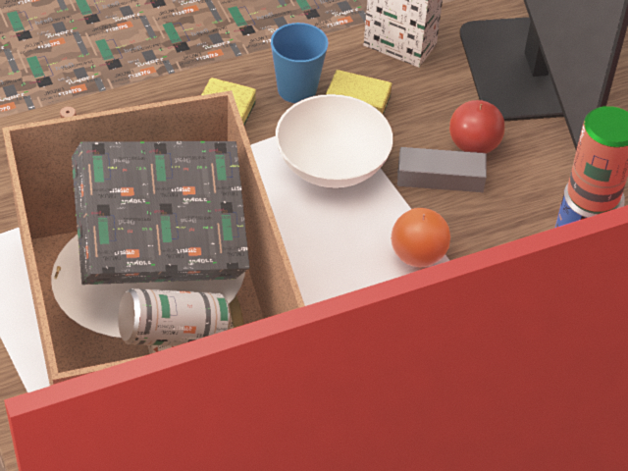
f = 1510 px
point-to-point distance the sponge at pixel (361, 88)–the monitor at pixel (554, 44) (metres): 0.30
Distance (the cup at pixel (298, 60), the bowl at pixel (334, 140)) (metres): 0.15
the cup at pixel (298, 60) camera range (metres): 2.30
